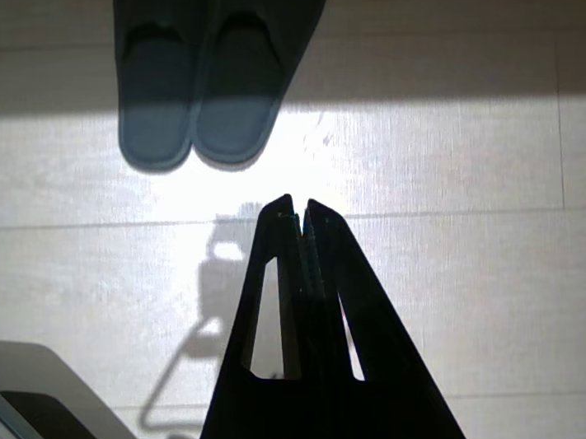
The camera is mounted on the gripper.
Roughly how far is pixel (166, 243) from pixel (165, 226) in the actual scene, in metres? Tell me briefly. Straight line: 0.019 meters.
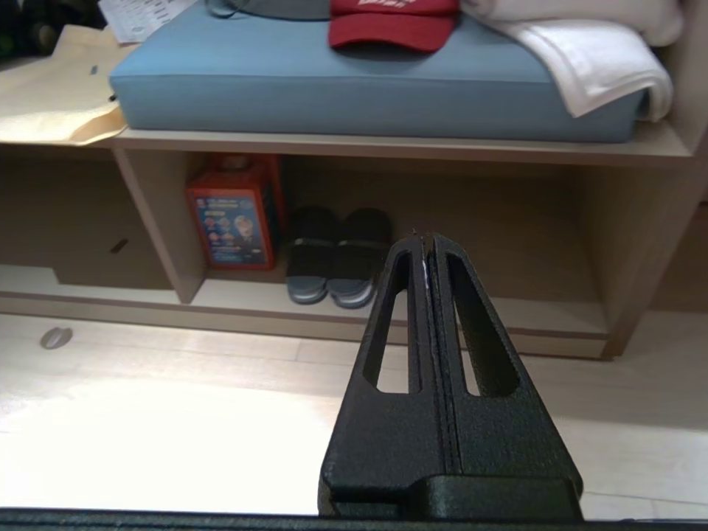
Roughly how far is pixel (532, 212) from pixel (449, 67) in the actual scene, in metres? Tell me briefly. Straight line: 0.557 meters.
